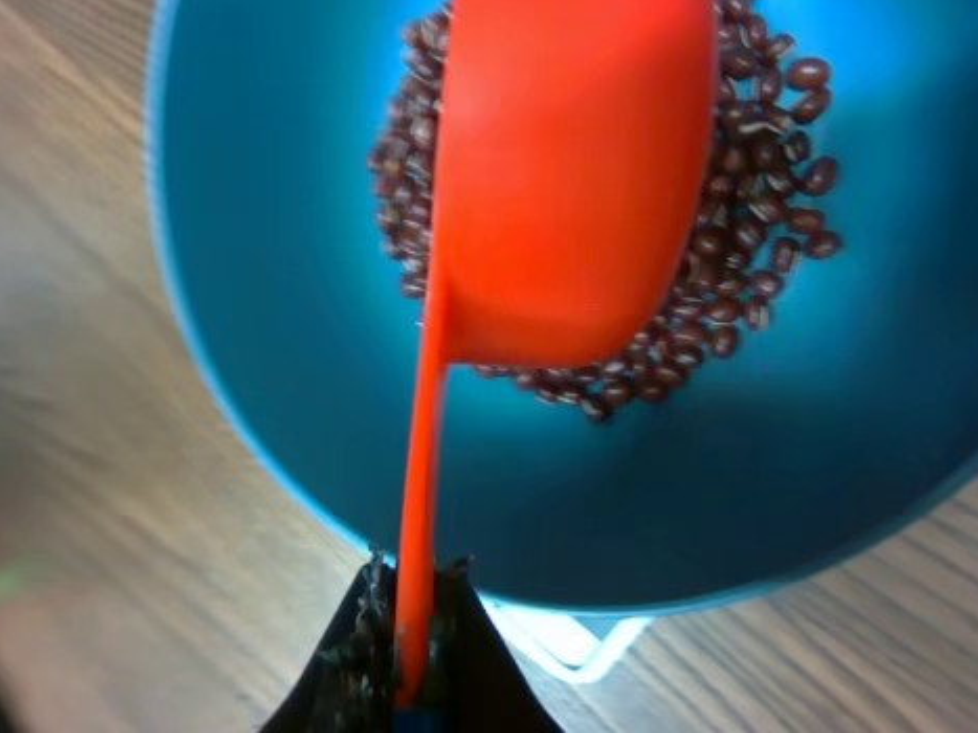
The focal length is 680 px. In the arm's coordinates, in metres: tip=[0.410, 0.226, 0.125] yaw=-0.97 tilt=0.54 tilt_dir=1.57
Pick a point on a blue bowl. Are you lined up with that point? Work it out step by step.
Blue bowl: pixel (673, 509)
Where the gripper would land: (554, 479)
Error right in the image ≈ 0.026 m
Error up in the image ≈ 0.001 m
Image right, in the arm's axes = (cos(yaw), sin(yaw)) = (cos(-0.97), sin(-0.97)) = (0.565, -0.825)
Image up, in the arm's axes = (-sin(yaw), cos(yaw)) = (0.825, 0.565)
Move = error right · image right + error up · image up = 0.026 · (0.565, -0.825) + 0.001 · (0.825, 0.565) = (0.016, -0.021) m
Target = tip + move = (0.410, 0.226) + (0.016, -0.021) = (0.426, 0.205) m
Distance to move = √(0.016² + (-0.021)²) = 0.026 m
Lined up (within 0.02 m)? 0.026 ≥ 0.02, so no
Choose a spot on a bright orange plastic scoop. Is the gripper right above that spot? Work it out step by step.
Bright orange plastic scoop: pixel (574, 132)
Where the gripper would land: (554, 479)
Error right in the image ≈ 0.016 m
Error up in the image ≈ 0.064 m
Image right, in the arm's axes = (cos(yaw), sin(yaw)) = (cos(-0.97), sin(-0.97)) = (0.565, -0.825)
Image up, in the arm's axes = (-sin(yaw), cos(yaw)) = (0.825, 0.565)
Move = error right · image right + error up · image up = 0.016 · (0.565, -0.825) + 0.064 · (0.825, 0.565) = (0.062, 0.023) m
Target = tip + move = (0.410, 0.226) + (0.062, 0.023) = (0.472, 0.249) m
Distance to move = √(0.062² + 0.023²) = 0.066 m
Lined up (within 0.02 m)? 0.066 ≥ 0.02, so no
